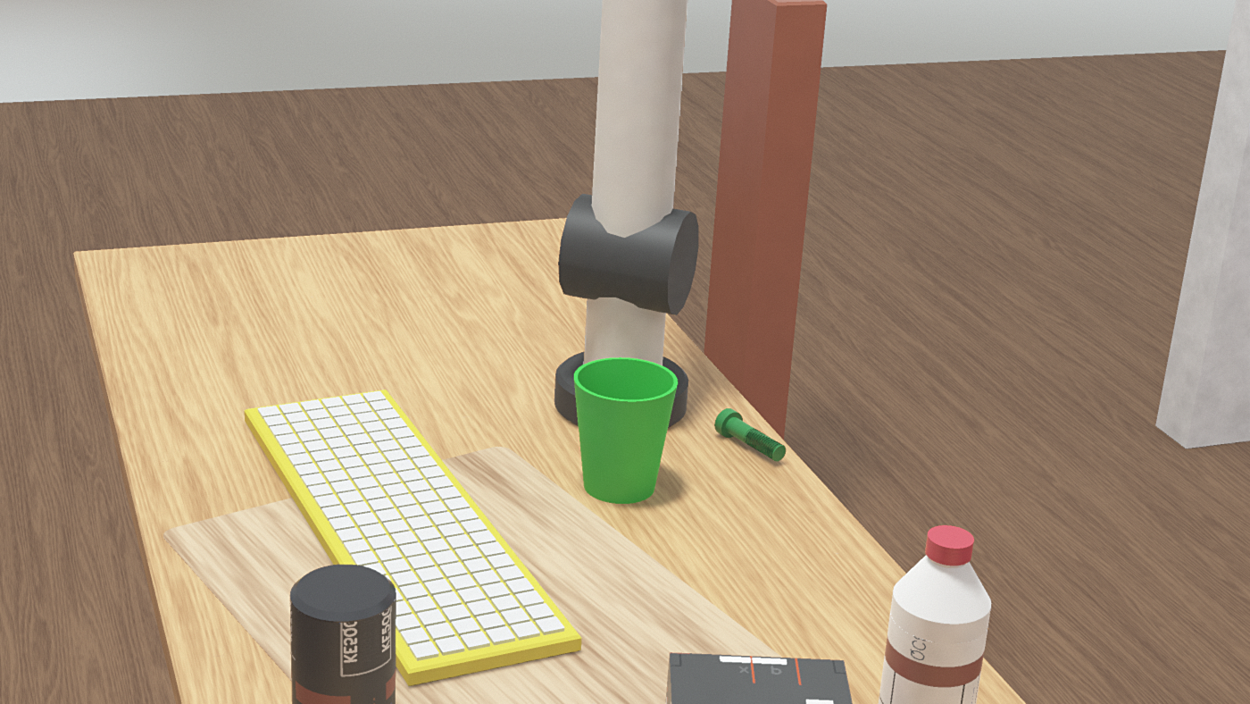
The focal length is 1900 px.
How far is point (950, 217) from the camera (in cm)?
500.2
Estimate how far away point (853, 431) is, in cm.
379.2
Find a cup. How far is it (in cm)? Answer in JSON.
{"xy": [622, 426], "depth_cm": 152.4}
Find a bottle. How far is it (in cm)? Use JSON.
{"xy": [937, 626], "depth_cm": 122.4}
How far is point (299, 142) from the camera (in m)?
5.272
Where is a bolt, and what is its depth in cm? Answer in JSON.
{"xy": [747, 434], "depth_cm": 165.7}
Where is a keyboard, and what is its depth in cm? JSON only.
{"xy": [411, 535], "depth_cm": 146.2}
